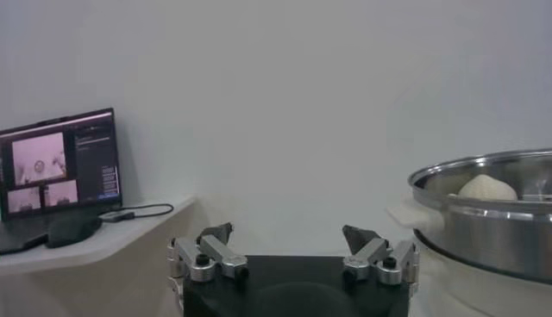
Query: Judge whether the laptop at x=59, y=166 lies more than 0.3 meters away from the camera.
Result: Yes.
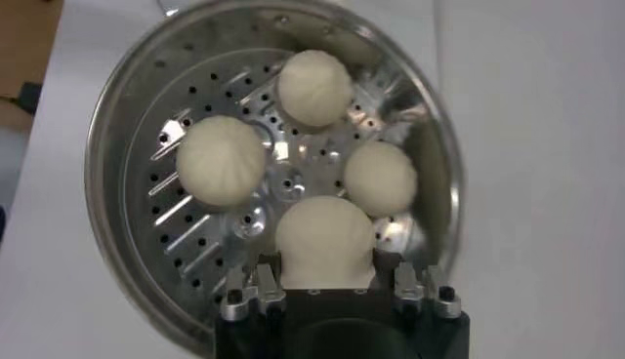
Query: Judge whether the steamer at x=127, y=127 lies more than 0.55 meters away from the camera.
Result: No.
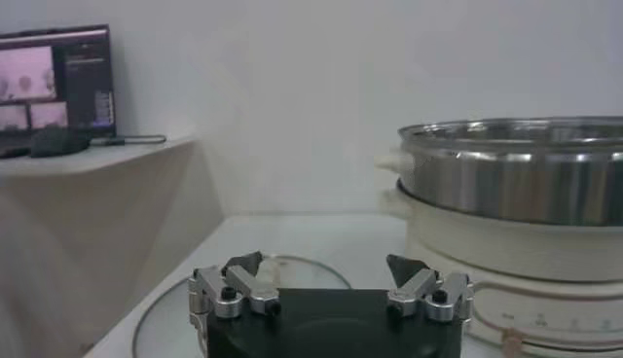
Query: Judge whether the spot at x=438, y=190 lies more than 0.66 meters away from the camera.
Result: No.
